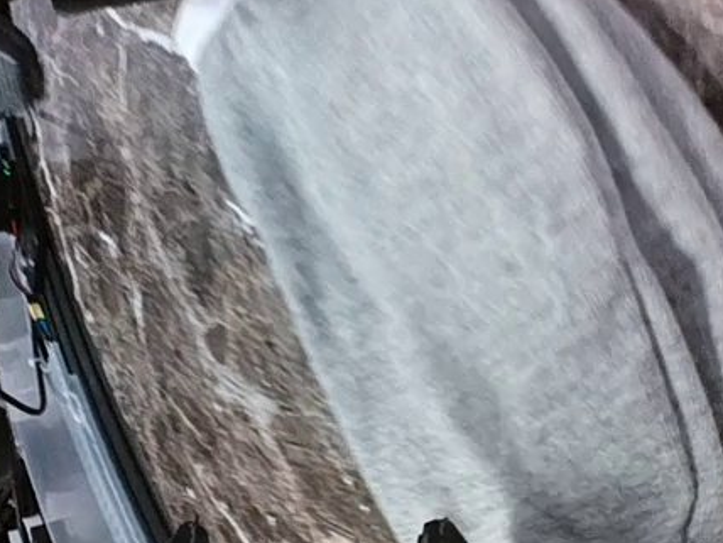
Query: Between the spot at (306, 366) and the spot at (205, 376), which is nearer the lens?
Result: The spot at (306, 366)
Query: Between the spot at (610, 329) and the spot at (453, 173), which is nearer the lens?
Result: The spot at (610, 329)
Query: Between the spot at (63, 46) and the spot at (669, 444), which is nearer the lens?
Result: The spot at (669, 444)
Query: Camera distance of the spot at (195, 310), in cm?
Result: About 21.5 centimeters
